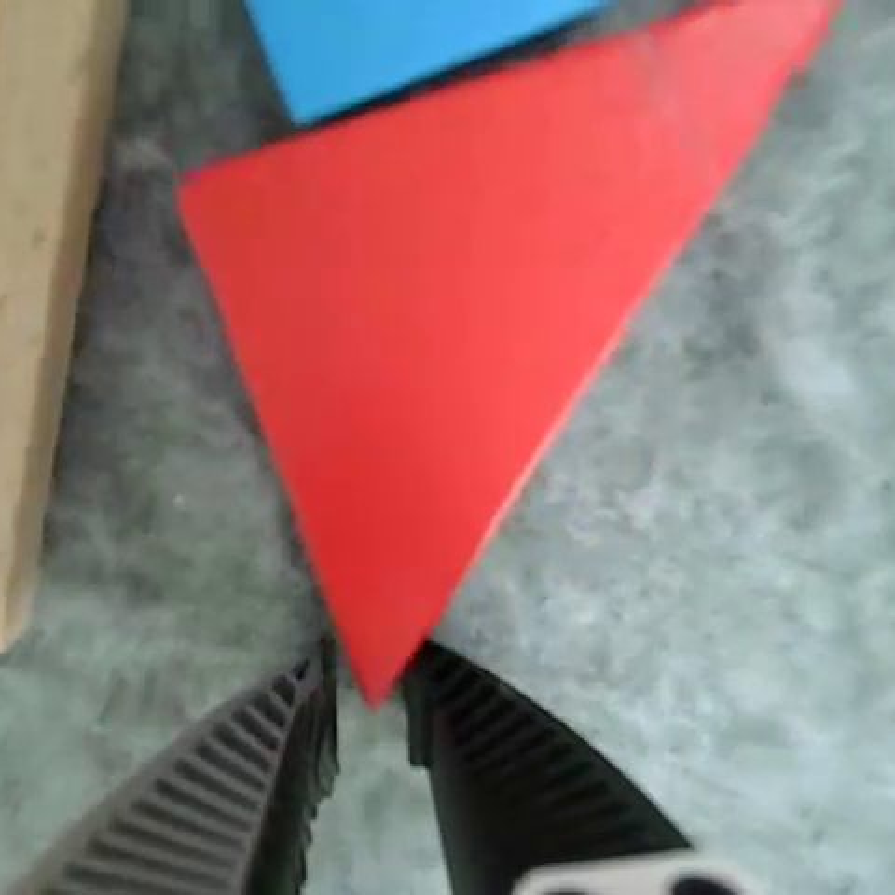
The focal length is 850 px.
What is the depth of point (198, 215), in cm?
8.6
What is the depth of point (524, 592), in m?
0.11
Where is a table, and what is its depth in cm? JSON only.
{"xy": [812, 558], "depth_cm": 10.9}
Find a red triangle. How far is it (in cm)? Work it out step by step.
Position in the image: (457, 316)
Edge pixels: (284, 140), (609, 355)
Size in the image = sqrt((609 - 284)^2 + (355 - 140)^2) = 390 px
True size ≈ 3.8 cm
Depth = focal length * true size / size in the image = 850 * 3.8 / 390 = 8.3 cm
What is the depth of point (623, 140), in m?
0.08
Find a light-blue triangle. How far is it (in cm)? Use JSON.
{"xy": [401, 38], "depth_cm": 7.7}
